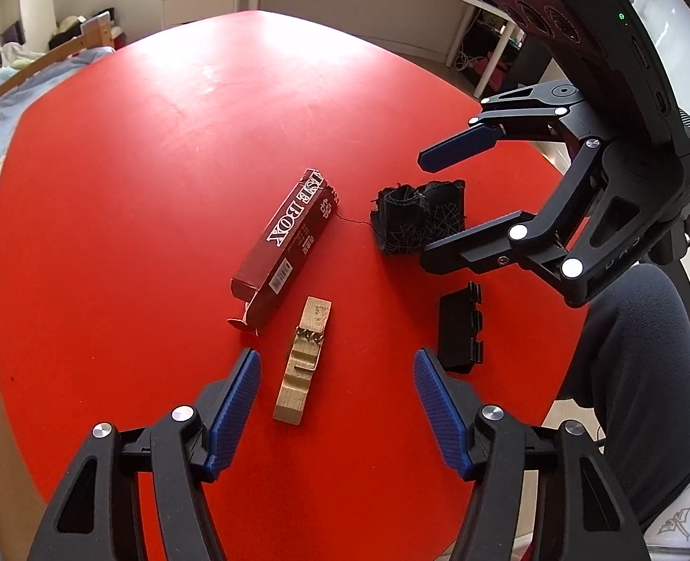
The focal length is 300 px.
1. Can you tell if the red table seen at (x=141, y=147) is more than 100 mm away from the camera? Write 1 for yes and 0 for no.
1
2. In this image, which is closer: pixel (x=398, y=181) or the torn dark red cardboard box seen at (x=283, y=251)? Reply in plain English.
Of pixel (x=398, y=181) and the torn dark red cardboard box seen at (x=283, y=251), the lower depth value goes to the torn dark red cardboard box seen at (x=283, y=251).
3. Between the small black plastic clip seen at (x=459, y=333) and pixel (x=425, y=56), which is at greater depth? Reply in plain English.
Between the small black plastic clip seen at (x=459, y=333) and pixel (x=425, y=56), the one lying at greater depth is pixel (x=425, y=56).
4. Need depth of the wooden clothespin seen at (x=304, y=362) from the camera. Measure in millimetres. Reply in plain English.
The camera's distance to the wooden clothespin seen at (x=304, y=362) comes out to 124 mm.
